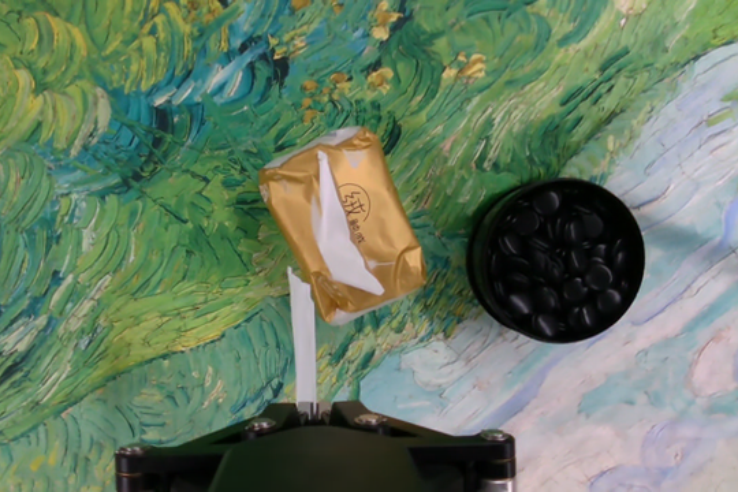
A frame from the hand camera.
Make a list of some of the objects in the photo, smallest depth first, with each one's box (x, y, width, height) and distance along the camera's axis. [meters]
- gold tissue pack: [260, 127, 166, 198]; 0.444 m
- black stone: [499, 232, 24, 24]; 0.479 m
- black stone: [504, 272, 28, 19]; 0.479 m
- black stone: [512, 210, 28, 25]; 0.480 m
- black round bowl: [467, 179, 178, 164]; 0.481 m
- black stone: [545, 258, 19, 25]; 0.481 m
- black stone: [533, 191, 27, 25]; 0.482 m
- black stone: [533, 287, 27, 26]; 0.483 m
- black stone: [566, 247, 23, 28]; 0.483 m
- black stone: [585, 262, 29, 29]; 0.484 m
- black stone: [507, 294, 26, 23]; 0.485 m
- black stone: [564, 219, 21, 27]; 0.485 m
- black stone: [563, 277, 25, 25]; 0.485 m
- black stone: [597, 290, 26, 24]; 0.486 m
- black stone: [581, 303, 19, 26]; 0.487 m
- black stone: [582, 215, 22, 24]; 0.487 m
- black stone: [533, 314, 29, 24]; 0.487 m

